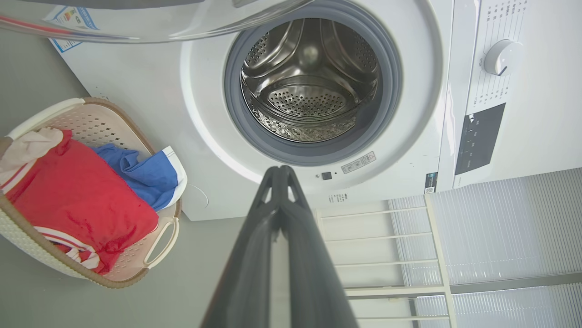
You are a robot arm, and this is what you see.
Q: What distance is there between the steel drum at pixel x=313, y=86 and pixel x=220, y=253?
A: Straight line: 74.0 centimetres.
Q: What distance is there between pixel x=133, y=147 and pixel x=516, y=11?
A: Straight line: 72.3 centimetres.
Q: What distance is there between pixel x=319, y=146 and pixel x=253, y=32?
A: Straight line: 28.4 centimetres.
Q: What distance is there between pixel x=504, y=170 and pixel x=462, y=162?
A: Straight line: 14.0 centimetres.
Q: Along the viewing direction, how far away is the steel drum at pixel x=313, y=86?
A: It's roughly 83.2 centimetres from the lens.
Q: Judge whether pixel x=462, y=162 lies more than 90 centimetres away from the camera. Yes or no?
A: no
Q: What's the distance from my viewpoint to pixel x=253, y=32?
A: It's roughly 38.4 centimetres from the lens.
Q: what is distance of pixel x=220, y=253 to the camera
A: About 87.3 centimetres.
